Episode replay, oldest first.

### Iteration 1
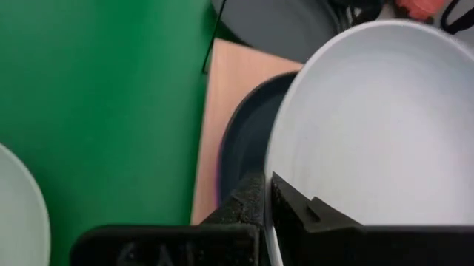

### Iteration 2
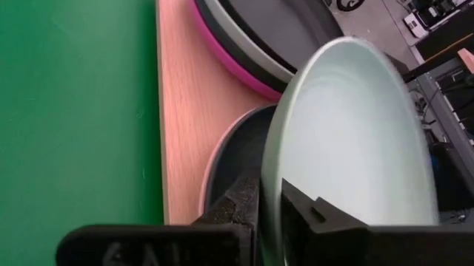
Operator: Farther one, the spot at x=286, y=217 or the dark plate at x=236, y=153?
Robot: The dark plate at x=236, y=153.
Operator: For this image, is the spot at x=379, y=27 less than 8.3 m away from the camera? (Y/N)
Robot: Y.
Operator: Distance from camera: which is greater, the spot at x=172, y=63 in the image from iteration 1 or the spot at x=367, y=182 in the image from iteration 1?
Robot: The spot at x=172, y=63 in the image from iteration 1.
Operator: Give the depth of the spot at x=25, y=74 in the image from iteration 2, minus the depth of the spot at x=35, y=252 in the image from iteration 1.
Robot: 0.030 m.
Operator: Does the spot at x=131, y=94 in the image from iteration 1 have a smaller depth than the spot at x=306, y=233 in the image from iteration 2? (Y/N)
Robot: N.
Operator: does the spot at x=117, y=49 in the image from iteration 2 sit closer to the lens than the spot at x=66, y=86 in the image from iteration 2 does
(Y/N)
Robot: N.
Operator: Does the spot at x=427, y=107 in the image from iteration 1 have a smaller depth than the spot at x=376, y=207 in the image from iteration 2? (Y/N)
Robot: Y.
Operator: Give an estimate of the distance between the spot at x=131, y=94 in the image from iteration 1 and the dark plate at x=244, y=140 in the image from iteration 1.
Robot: 0.118 m.
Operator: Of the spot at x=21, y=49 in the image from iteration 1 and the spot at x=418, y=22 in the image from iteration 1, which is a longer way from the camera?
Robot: The spot at x=418, y=22 in the image from iteration 1.
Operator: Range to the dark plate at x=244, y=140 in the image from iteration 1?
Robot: 0.182 m.
